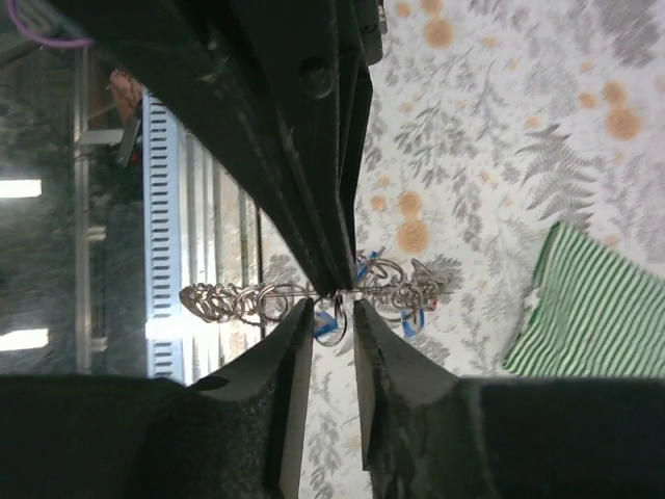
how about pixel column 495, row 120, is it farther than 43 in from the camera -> Nope
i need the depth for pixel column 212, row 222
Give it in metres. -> About 0.478 m
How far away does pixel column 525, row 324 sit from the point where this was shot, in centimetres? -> About 46.7 cm
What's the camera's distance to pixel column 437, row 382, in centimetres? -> About 7.4 cm
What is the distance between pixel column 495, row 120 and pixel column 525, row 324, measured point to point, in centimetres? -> About 25.4 cm
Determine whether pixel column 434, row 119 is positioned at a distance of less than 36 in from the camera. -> Yep
